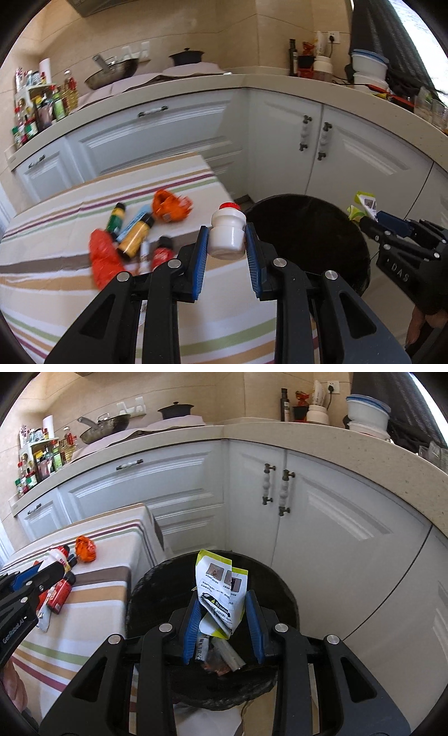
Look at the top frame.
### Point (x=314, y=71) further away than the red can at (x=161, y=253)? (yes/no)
yes

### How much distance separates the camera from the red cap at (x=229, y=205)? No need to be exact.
13 cm

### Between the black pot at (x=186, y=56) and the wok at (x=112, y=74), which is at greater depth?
the black pot

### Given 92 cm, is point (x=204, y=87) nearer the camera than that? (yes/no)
yes

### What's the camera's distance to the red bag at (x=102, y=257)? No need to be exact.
14 cm

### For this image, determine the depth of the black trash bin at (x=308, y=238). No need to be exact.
38 cm

